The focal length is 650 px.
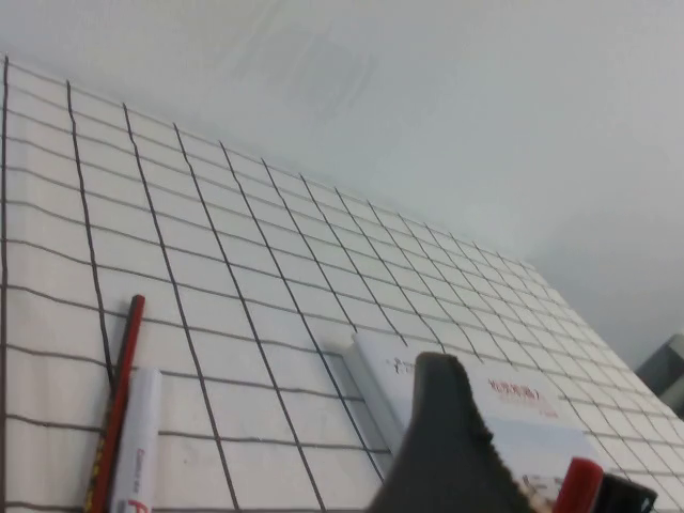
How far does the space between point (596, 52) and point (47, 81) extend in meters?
0.577

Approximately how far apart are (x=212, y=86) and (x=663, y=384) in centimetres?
111.0

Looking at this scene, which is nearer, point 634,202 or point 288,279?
point 288,279

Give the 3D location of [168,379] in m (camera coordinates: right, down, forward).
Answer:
(-0.081, 0.056, 0.316)

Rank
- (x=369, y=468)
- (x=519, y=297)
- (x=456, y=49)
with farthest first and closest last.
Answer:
(x=519, y=297)
(x=456, y=49)
(x=369, y=468)

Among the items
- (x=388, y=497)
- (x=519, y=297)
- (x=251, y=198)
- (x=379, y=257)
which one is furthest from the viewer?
(x=519, y=297)

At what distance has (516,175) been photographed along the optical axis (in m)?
0.809

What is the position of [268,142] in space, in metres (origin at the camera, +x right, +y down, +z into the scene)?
(-0.067, -0.122, 0.647)

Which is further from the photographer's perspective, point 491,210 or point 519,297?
point 491,210

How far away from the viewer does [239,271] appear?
1.446 ft

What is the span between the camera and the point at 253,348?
1.235 feet

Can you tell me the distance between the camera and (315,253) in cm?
53.4

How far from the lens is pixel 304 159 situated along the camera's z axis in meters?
0.675

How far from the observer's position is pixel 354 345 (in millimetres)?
417

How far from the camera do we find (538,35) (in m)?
0.695

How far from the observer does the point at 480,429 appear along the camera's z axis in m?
0.085

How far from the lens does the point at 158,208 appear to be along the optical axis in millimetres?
448

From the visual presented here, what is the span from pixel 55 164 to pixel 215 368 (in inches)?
7.24

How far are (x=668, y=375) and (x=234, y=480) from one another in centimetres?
123.1

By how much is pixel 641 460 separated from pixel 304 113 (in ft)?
1.448

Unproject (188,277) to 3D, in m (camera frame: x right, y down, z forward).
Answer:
(-0.091, 0.008, 0.400)

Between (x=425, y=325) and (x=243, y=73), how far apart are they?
0.283 m
